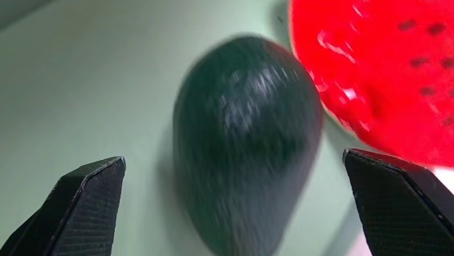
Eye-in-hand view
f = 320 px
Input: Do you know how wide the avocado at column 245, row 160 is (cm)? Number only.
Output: 5.1
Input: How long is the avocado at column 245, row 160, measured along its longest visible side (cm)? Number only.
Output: 7.1
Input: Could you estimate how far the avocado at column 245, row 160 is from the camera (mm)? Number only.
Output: 97
